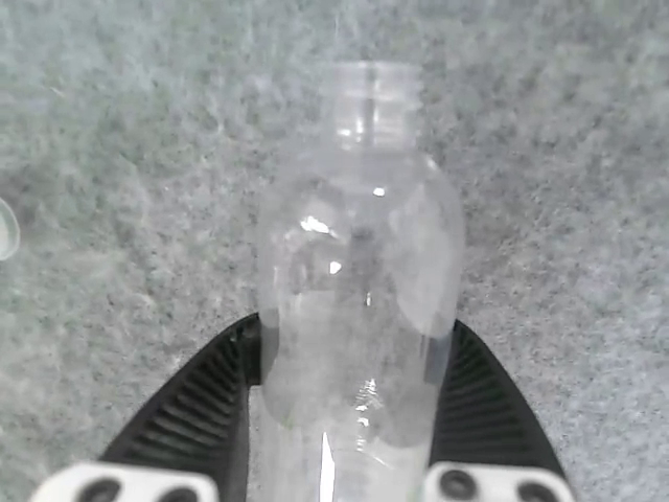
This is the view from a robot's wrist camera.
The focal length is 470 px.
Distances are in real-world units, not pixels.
Distance (the spot at (101, 87), the spot at (529, 305)) ... 135 millimeters
the spot at (529, 305) depth estimate ... 147 millimeters
the spot at (379, 116) z-depth ... 116 millimeters
depth reading for the spot at (469, 91) ... 123 millimeters
the spot at (553, 21) distance from viewpoint ... 118 millimeters
d(the spot at (647, 454), the spot at (379, 116)) ... 158 millimeters
estimated depth of the spot at (101, 87) ... 119 millimeters
